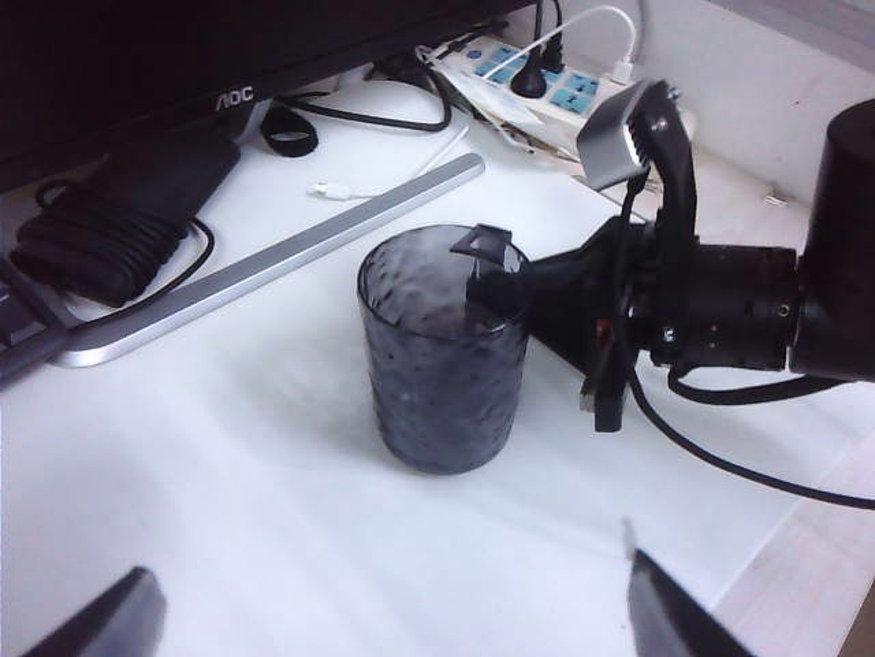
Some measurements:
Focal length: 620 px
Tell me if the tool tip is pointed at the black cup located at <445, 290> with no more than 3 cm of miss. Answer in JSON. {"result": false}
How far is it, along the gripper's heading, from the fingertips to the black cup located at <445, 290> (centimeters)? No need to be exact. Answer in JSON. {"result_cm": 19}
